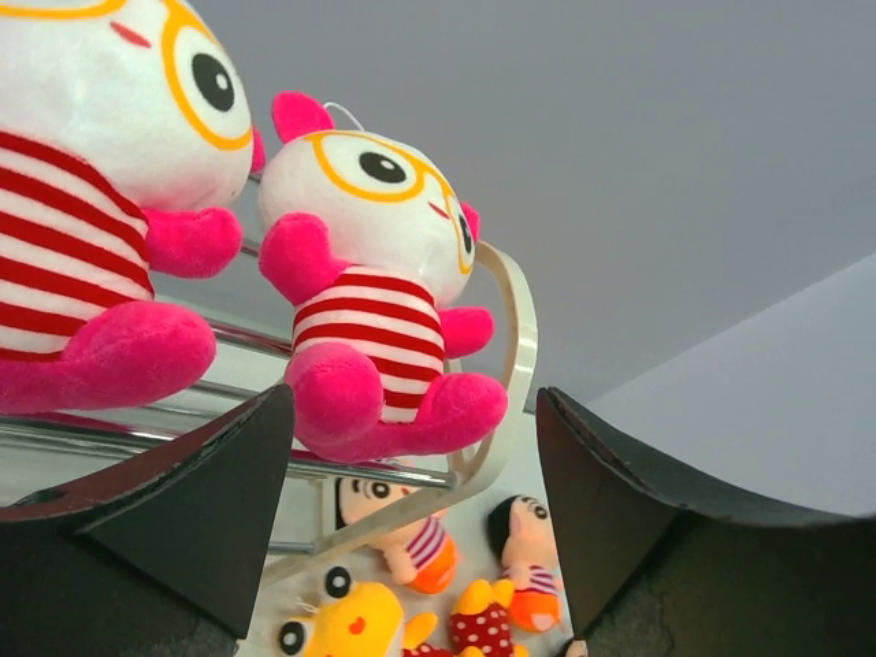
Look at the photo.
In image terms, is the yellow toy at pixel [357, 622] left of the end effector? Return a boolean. true
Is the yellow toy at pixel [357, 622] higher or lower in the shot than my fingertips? lower
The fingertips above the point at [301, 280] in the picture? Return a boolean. false
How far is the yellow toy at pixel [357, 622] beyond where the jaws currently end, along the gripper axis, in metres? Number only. 0.026
